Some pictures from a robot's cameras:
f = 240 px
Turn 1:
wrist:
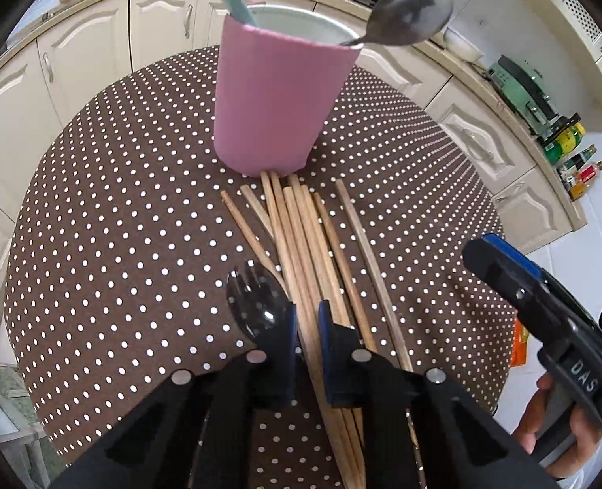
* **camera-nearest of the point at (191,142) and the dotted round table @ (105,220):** the dotted round table @ (105,220)
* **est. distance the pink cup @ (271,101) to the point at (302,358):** 14 cm
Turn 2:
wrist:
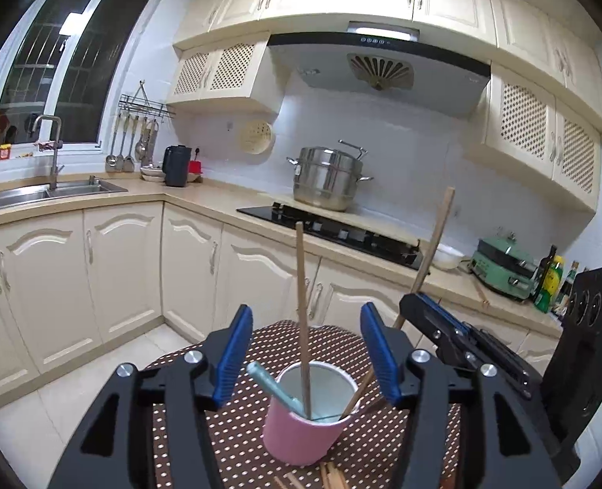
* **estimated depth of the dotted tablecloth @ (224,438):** 20 cm
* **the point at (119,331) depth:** 92 cm
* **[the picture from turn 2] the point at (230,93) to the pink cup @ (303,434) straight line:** 139 cm
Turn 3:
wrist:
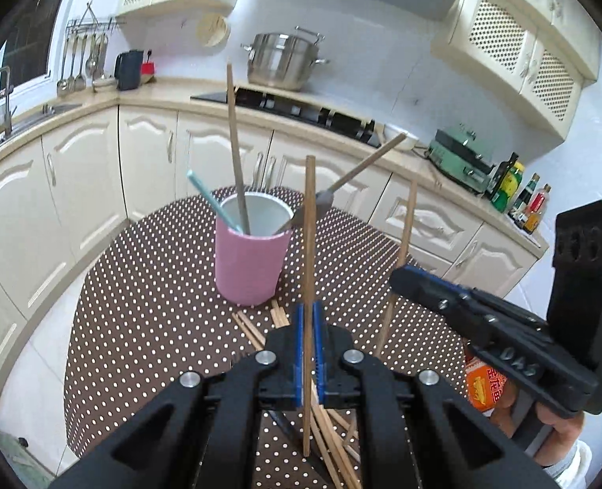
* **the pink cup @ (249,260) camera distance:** 23 cm
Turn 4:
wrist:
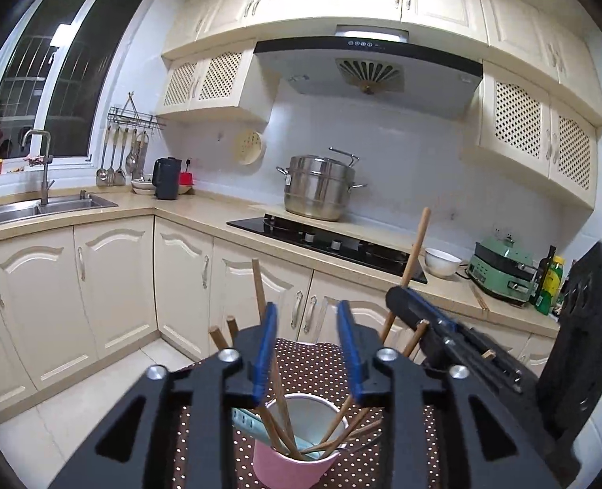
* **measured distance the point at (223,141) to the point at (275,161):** 43 cm
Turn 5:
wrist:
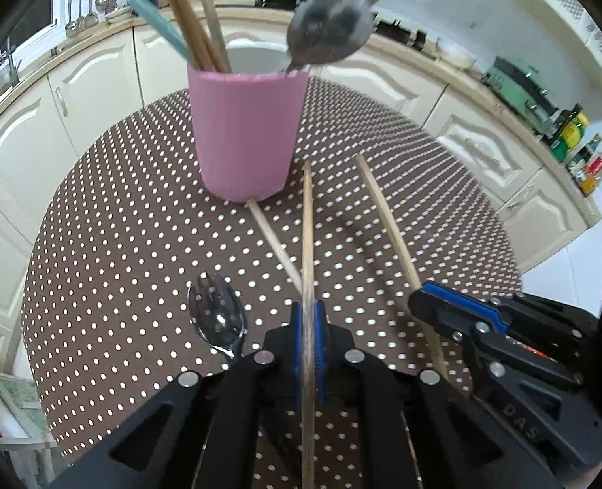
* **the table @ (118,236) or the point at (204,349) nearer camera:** the point at (204,349)
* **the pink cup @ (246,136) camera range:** 13 cm
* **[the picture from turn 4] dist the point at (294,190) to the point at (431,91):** 76 cm
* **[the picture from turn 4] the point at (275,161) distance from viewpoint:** 135 cm
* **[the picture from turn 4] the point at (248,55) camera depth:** 97 cm
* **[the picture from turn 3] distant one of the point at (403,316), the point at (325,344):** the point at (403,316)
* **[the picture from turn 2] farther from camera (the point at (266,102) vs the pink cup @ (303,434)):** the point at (266,102)
